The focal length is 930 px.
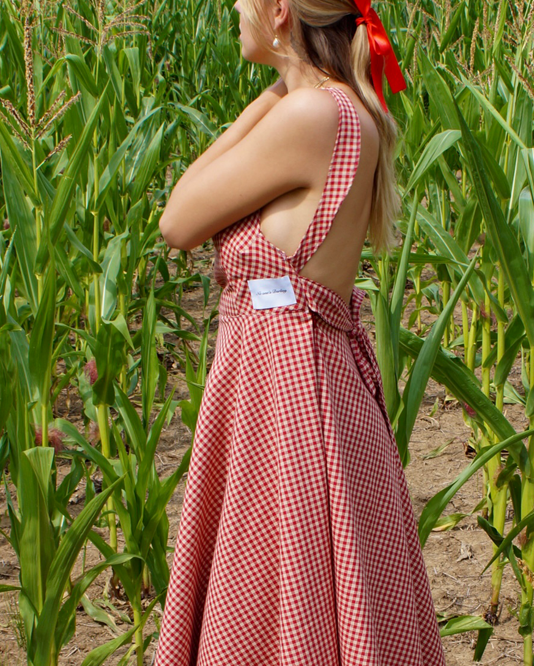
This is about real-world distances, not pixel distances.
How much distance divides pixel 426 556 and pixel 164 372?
0.89 metres

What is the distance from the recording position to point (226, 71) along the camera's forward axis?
5.70 m

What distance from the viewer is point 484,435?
2.44m

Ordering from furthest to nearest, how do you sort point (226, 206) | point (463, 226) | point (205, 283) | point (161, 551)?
point (205, 283) > point (463, 226) > point (161, 551) > point (226, 206)

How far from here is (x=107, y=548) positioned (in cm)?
198

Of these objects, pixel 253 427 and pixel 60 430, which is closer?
pixel 253 427

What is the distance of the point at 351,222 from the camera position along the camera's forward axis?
4.74ft

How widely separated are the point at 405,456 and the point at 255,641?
0.52m

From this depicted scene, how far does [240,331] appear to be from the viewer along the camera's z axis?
4.78 feet

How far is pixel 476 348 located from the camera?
3.65 metres

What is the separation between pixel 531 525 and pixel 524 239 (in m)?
0.70

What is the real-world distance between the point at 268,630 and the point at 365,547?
0.64ft

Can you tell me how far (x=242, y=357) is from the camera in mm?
1433

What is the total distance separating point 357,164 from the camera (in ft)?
4.59

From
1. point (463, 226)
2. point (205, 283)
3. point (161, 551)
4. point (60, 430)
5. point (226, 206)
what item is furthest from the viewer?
point (205, 283)

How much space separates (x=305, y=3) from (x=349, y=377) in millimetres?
582

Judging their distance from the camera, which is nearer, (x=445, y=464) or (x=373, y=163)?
(x=373, y=163)

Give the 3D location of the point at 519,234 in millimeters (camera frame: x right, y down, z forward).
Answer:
(605, -236, 2211)

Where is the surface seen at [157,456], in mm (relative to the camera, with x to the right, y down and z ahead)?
(-360, 405, 3069)

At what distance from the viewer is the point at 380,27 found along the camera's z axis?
1477 millimetres

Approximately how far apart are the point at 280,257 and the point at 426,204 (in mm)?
3699

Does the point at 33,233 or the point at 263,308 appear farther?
the point at 33,233

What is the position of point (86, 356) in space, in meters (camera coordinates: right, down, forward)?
(-0.53, 0.07, 2.73)
